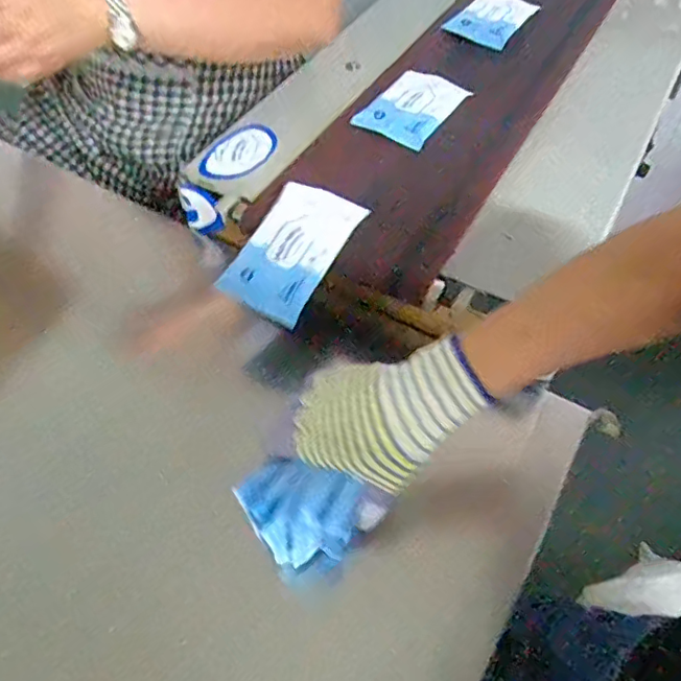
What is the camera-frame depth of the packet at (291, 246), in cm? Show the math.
Edge pixels: (331, 192), (253, 310)
Actual span across the view ≈ 12.9 cm
Apparent span = √((331 - 253)² + (310 - 192)²) = 141 px
Focal length ≈ 580 px
Distance = focal length × actual span / apparent span = 580 × 12.9 / 141 = 53.1 cm
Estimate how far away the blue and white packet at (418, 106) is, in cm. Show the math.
Edge pixels: (350, 123), (472, 94)
Actual span across the view ≈ 14.7 cm
Apparent span = √((472 - 350)² + (123 - 94)²) = 125 px
Distance = focal length × actual span / apparent span = 580 × 14.7 / 125 = 68.2 cm
